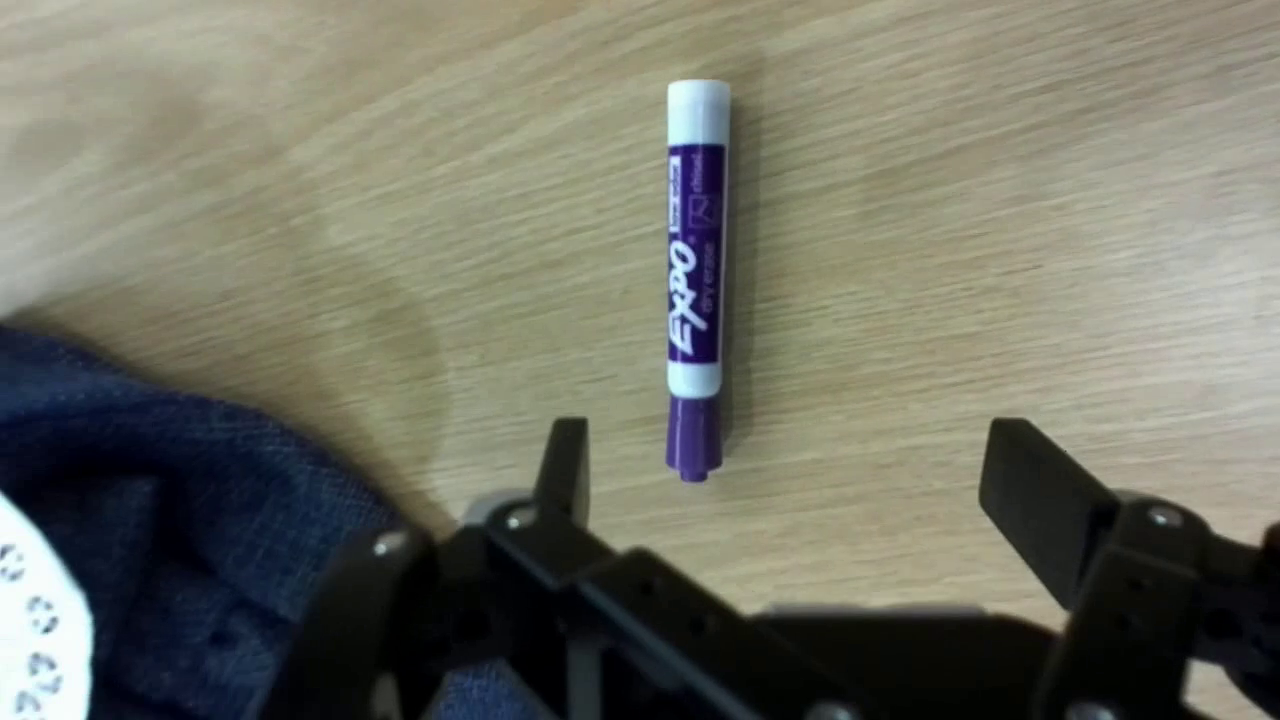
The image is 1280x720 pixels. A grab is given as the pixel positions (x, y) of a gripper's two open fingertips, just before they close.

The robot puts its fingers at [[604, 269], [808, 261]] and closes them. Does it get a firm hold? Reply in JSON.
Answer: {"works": true}

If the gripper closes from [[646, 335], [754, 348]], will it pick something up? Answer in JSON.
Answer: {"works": true}

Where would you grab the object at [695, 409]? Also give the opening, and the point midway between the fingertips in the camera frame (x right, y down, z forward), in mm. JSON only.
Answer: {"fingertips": [[642, 287], [763, 291]], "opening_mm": 38, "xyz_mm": [18, -23, 228]}

